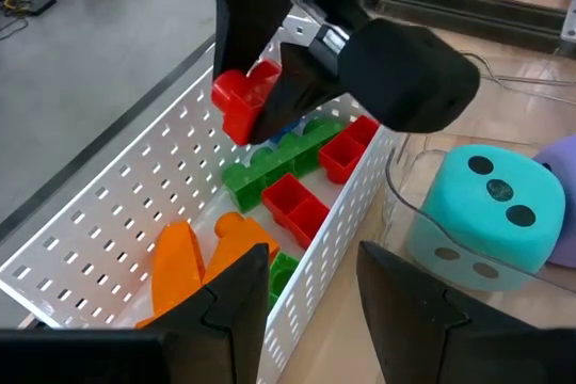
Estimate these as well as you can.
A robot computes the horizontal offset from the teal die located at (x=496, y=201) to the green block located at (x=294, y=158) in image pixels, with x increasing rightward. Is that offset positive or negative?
negative
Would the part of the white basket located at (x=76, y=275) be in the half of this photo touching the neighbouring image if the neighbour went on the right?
no
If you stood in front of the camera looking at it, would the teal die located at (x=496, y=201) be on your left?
yes
